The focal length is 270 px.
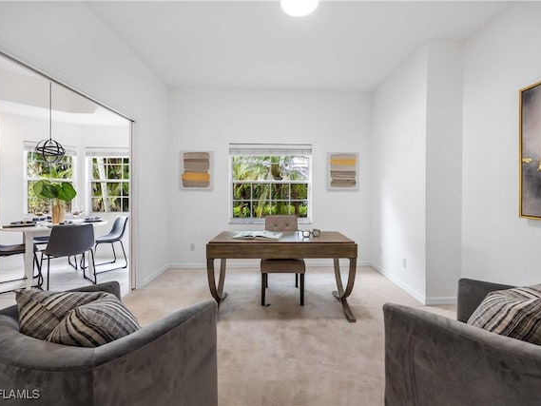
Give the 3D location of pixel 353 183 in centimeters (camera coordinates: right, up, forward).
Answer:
(132, 30, 425)

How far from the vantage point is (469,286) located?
1469 millimetres

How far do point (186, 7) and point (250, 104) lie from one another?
1.91 m

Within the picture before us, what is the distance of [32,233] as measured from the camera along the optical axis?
3195 mm

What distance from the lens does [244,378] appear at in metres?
1.71

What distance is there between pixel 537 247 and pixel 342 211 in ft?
8.05

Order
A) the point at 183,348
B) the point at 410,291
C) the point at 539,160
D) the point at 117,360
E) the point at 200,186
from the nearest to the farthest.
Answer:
the point at 117,360
the point at 183,348
the point at 539,160
the point at 410,291
the point at 200,186

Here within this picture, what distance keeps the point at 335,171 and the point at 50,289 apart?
13.3 ft

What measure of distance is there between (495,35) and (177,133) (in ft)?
12.9

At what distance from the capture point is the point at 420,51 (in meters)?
2.90

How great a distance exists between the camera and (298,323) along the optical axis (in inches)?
94.9

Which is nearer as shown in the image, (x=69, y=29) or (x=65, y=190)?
(x=69, y=29)

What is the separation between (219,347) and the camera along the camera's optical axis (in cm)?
207

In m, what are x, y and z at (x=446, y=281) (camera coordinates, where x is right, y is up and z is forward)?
(1.87, -0.84, 2.81)

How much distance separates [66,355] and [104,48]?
2.80m

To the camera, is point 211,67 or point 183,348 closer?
point 183,348

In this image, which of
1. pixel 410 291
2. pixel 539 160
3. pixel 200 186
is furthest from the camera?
pixel 200 186

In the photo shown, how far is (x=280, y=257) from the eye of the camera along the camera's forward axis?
2577 millimetres

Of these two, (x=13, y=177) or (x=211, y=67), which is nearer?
(x=211, y=67)

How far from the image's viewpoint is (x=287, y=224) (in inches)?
134

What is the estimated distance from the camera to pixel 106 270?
4190 mm

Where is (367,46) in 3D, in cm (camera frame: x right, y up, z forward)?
(106, 171, 291)

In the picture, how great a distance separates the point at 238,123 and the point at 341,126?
1.63 meters
